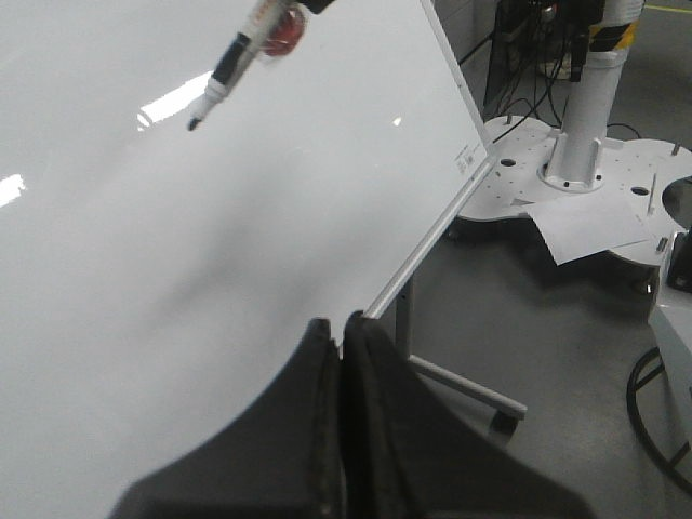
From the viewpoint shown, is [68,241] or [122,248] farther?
[122,248]

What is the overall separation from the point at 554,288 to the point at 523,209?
12.20 inches

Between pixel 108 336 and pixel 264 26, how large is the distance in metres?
0.233

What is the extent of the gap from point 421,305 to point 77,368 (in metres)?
1.353

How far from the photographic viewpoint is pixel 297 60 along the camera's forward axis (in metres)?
0.517

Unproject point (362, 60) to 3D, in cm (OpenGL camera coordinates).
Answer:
(1.7, 19.4, -58.6)

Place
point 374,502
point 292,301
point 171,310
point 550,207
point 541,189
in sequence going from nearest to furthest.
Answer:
point 374,502 < point 171,310 < point 292,301 < point 550,207 < point 541,189

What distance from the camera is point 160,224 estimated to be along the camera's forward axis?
1.322 feet

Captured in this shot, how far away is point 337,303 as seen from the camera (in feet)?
1.733

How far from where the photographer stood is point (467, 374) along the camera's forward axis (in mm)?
1421

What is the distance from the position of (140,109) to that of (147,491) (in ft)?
1.285

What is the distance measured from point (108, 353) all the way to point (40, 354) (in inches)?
1.66

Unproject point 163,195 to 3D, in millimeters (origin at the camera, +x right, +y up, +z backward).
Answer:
(-140, 31, -408)

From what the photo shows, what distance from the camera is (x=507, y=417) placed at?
51.06 inches

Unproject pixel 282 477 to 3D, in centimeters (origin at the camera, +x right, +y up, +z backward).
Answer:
(-0.7, -2.7, -5.9)

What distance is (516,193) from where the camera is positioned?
195.0cm

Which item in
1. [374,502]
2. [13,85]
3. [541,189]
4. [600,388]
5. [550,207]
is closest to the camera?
[374,502]

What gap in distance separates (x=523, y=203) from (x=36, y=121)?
1.753 m

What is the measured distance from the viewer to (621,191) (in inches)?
74.69

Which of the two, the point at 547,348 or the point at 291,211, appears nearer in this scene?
the point at 291,211

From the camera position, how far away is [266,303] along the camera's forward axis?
0.464 metres

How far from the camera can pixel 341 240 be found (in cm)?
54.0

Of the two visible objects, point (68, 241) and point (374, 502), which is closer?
point (374, 502)
